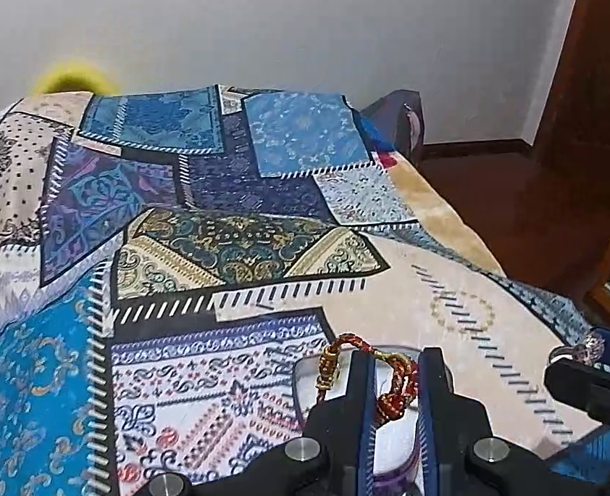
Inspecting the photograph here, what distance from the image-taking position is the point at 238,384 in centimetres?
29.6

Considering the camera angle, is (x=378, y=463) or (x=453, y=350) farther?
(x=453, y=350)

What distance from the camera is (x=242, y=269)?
1.219ft

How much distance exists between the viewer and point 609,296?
44.06 inches

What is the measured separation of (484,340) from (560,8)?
206.6 cm

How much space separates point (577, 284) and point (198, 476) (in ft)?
4.912

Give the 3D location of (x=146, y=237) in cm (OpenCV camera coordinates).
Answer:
(-14.2, -0.9, 38.2)

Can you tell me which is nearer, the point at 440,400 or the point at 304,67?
the point at 440,400

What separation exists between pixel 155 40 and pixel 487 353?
132.6 cm

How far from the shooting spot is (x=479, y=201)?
5.689 feet

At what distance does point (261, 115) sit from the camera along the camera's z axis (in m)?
0.764

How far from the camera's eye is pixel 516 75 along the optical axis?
1838 millimetres

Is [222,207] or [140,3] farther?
[140,3]

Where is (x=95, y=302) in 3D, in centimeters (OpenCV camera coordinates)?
(-17.0, 4.2, 33.0)

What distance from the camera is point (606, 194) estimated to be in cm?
162.1

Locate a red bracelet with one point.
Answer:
(392, 390)

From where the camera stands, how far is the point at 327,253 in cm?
40.4

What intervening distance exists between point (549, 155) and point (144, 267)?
2.103 metres
